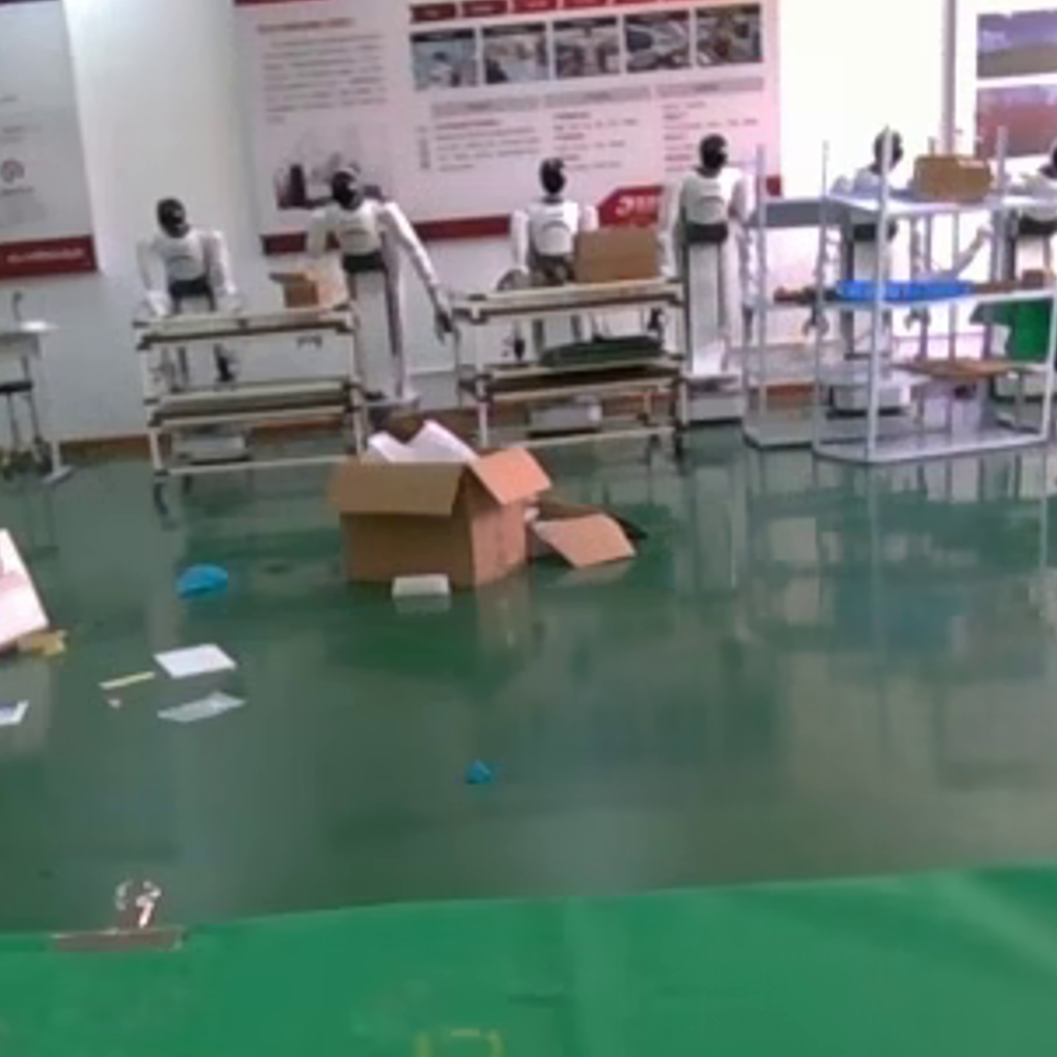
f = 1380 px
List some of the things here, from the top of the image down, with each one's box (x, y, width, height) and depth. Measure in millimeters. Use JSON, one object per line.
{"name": "humanoid robot", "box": [658, 133, 94, 241], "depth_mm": 6780}
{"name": "humanoid robot", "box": [511, 158, 87, 199], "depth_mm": 6861}
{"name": "humanoid robot", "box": [308, 168, 144, 234], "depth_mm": 6842}
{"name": "humanoid robot", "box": [140, 200, 98, 188], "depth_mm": 6847}
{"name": "metal shelf rack", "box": [136, 304, 232, 176], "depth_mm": 6751}
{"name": "flattened cardboard box", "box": [329, 448, 221, 140], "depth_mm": 4225}

